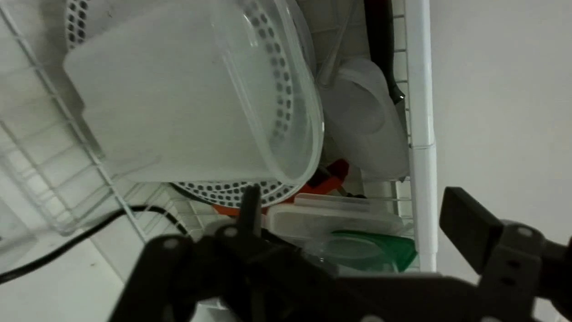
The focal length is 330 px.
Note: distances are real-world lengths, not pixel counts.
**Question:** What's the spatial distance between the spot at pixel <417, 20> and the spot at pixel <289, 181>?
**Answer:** Just about 16.0 cm.

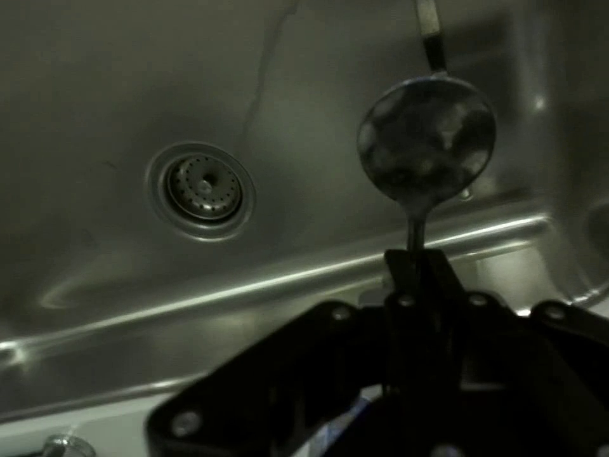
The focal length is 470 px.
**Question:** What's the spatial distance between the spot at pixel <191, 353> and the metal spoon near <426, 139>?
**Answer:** Just about 43.1 cm.

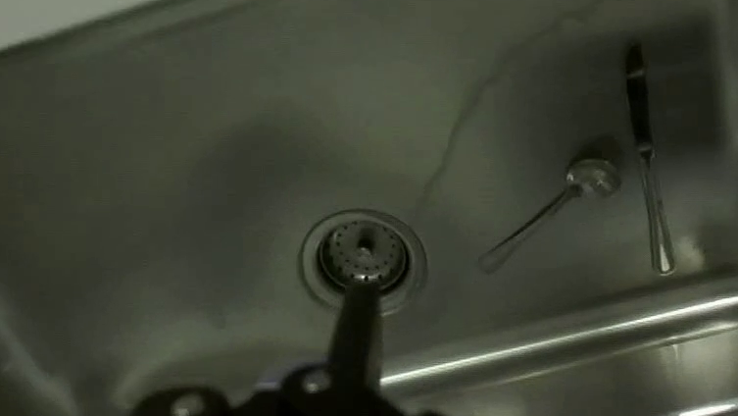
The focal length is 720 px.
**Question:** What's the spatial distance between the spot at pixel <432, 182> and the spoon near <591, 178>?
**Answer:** Just about 13.0 cm.

